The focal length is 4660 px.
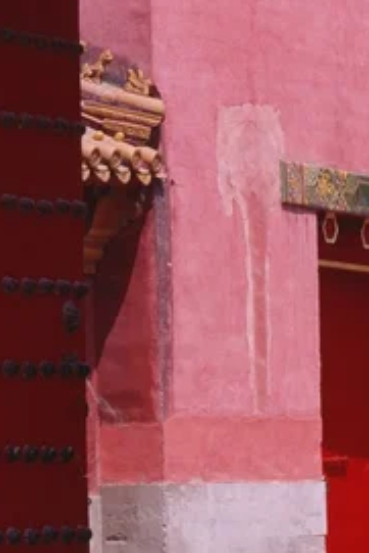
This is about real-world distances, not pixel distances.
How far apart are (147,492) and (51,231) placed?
24.7 feet

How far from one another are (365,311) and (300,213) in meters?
1.88

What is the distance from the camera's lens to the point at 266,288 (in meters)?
24.6

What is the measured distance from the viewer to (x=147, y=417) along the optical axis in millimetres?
23203

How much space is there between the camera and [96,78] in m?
22.8

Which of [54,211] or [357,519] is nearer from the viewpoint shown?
[54,211]

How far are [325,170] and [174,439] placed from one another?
2.83m

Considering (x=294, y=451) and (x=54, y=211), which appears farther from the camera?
(x=294, y=451)

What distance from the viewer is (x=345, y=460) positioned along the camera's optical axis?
26.7 metres

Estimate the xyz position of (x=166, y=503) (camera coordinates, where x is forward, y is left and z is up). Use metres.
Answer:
(22.98, 0.09, -1.11)

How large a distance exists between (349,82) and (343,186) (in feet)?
2.66

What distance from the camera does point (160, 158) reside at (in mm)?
23312

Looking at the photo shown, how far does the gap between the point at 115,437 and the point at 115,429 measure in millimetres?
46

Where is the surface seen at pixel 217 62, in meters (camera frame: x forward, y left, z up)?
(24.31, -0.17, 1.12)

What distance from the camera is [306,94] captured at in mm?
25584

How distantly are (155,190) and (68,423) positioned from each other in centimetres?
791

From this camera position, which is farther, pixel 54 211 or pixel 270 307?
pixel 270 307

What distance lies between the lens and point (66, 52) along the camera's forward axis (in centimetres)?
1581

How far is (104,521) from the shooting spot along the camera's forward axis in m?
23.1

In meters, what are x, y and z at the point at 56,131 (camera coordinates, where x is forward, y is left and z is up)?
(15.67, 0.43, 0.49)

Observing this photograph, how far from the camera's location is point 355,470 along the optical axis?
26838 millimetres
